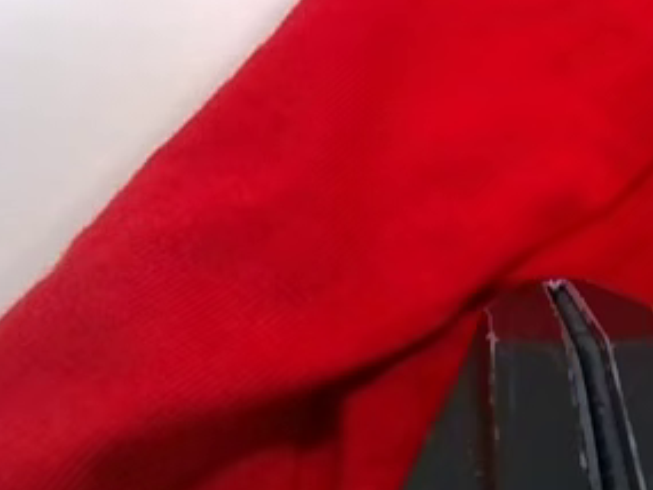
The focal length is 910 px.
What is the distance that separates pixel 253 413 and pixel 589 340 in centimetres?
3.1

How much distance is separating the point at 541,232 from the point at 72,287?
0.154ft

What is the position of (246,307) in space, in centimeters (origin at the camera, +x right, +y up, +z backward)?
(-0.7, -0.6, -8.4)

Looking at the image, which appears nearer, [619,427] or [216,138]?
[619,427]

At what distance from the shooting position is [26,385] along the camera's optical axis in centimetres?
8.0

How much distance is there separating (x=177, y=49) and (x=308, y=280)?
3.9 cm

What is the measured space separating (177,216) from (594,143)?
4.6 centimetres

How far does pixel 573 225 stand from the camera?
95 millimetres

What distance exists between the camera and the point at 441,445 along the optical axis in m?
0.07

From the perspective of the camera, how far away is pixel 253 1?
11.4 centimetres

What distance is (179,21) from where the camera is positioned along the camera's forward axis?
0.372 ft

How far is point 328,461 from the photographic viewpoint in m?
0.09

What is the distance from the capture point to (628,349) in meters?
0.07

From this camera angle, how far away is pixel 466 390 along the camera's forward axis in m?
0.07

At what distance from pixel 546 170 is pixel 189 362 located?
4.4 cm

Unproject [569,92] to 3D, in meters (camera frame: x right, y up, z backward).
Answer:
(0.028, 0.018, -0.101)

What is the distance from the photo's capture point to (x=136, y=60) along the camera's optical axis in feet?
0.36

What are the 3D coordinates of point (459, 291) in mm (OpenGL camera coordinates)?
(14, -5, -91)

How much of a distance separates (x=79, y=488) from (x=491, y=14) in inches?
2.69

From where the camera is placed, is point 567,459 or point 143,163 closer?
point 567,459
